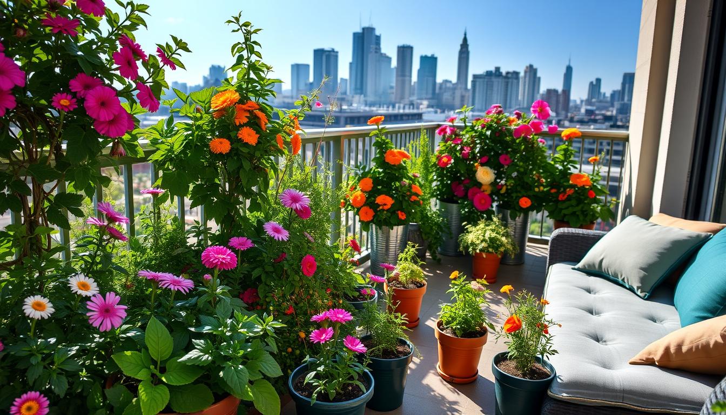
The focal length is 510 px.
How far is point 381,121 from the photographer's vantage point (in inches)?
145

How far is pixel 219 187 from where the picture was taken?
205 centimetres

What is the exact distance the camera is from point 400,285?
2.92 metres

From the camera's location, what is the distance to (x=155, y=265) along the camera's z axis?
183cm

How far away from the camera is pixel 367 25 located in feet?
48.5

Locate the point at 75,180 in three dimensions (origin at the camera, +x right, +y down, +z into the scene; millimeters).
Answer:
(-831, -77, 1465)

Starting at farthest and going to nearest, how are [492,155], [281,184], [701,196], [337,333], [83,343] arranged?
[492,155] > [701,196] > [281,184] > [337,333] > [83,343]

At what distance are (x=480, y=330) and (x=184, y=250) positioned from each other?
4.44ft

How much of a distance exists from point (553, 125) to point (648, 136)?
0.99m

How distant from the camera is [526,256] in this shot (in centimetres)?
449

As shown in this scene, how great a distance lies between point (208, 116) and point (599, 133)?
365 cm

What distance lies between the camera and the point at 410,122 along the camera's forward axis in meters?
4.96

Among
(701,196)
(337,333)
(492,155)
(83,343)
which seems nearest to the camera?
(83,343)

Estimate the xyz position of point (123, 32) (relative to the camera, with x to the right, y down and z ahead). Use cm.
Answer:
(-72, -53, 153)

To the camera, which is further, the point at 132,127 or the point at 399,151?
the point at 399,151

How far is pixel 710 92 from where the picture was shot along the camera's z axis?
3129 millimetres

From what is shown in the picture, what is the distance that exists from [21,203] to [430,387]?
1.77 m

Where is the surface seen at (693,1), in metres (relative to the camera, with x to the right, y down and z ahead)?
(2.01, -1.25, 3.09)

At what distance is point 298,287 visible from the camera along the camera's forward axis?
197 centimetres

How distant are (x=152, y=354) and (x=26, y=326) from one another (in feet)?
1.08

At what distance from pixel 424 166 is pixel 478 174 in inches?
20.0

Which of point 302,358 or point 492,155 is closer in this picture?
point 302,358

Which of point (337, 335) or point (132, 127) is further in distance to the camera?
point (337, 335)
